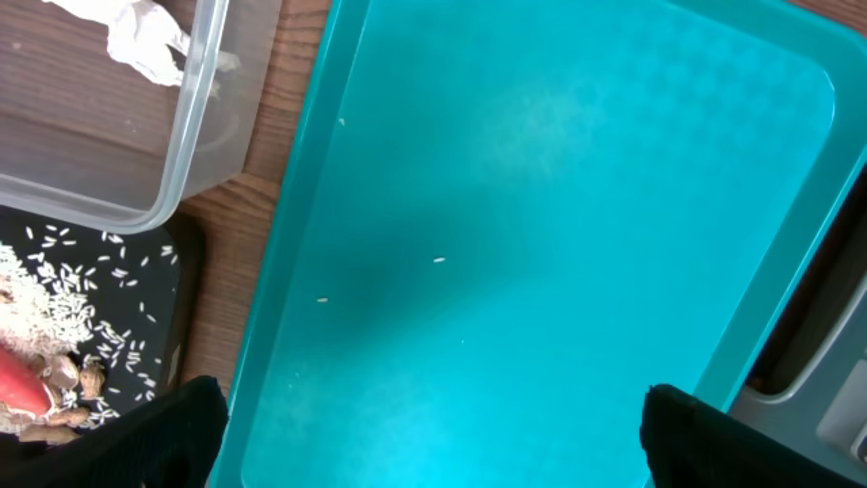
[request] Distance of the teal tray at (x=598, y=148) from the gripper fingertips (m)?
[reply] 0.204 m
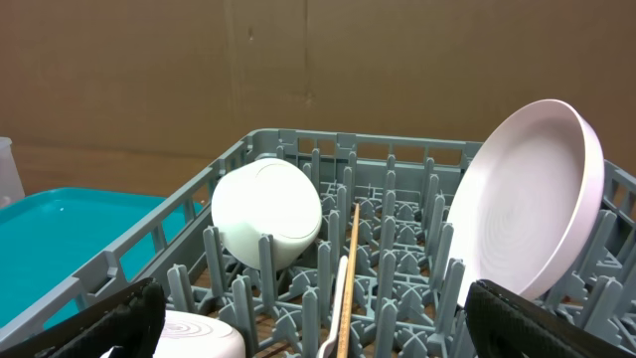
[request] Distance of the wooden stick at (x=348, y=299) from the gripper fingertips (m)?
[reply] 0.202 m
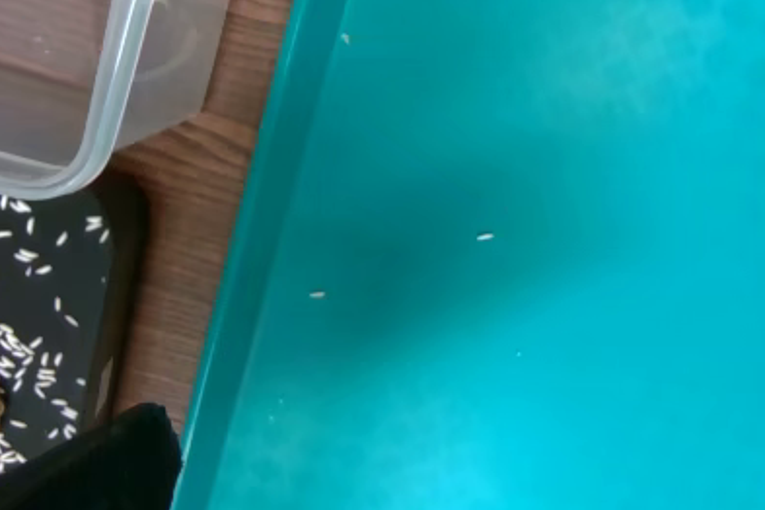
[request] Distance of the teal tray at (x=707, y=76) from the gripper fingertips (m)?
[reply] 0.203 m
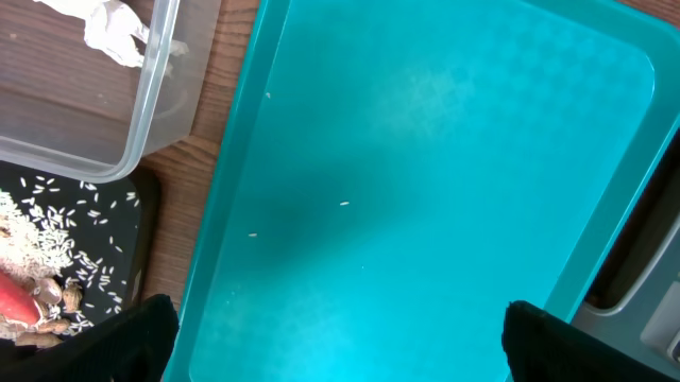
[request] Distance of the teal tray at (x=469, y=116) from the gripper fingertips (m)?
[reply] 0.204 m
